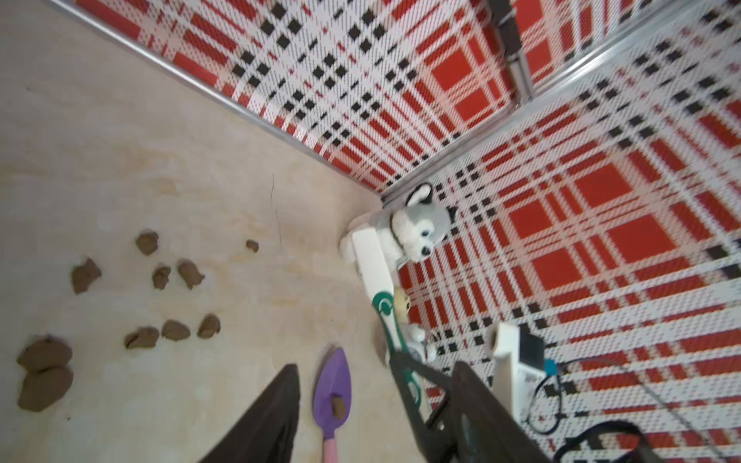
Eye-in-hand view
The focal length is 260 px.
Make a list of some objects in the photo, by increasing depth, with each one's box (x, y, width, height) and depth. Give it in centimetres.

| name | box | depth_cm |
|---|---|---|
| white plastic device | [486, 322, 60, 100] | 23.3 |
| brown clay piece | [71, 258, 31, 36] | 24.7 |
| brown clay piece | [124, 326, 35, 23] | 26.4 |
| brown clay piece | [161, 319, 30, 22] | 28.1 |
| brown clay piece | [152, 265, 19, 25] | 29.3 |
| brown clay piece | [135, 231, 24, 25] | 29.5 |
| brown clay piece | [198, 314, 23, 25] | 30.9 |
| brown clay piece | [178, 259, 27, 30] | 31.3 |
| brown clay piece | [331, 395, 15, 25] | 38.6 |
| purple spoon | [313, 348, 38, 115] | 39.9 |
| gray husky plush toy | [340, 183, 115, 92] | 47.8 |

